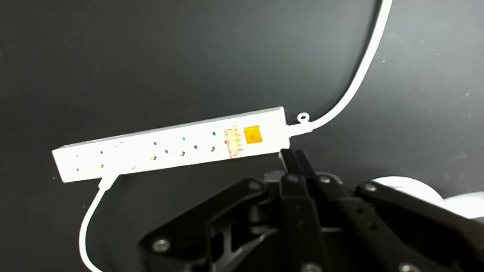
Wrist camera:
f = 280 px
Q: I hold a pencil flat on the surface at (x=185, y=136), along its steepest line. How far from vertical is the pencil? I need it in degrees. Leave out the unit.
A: 87
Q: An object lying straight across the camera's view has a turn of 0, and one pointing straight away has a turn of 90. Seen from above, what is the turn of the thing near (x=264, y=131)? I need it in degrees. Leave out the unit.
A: 12
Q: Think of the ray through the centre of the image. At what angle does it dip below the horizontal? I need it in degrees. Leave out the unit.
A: 72
